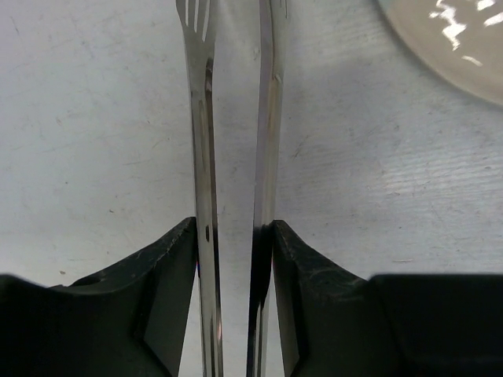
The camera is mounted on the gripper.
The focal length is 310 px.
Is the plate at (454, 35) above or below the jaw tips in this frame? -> Above.
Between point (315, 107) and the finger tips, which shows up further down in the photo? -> The finger tips.
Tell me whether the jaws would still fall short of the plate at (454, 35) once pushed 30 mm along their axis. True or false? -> True.
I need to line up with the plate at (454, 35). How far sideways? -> 4.0 in to the right.
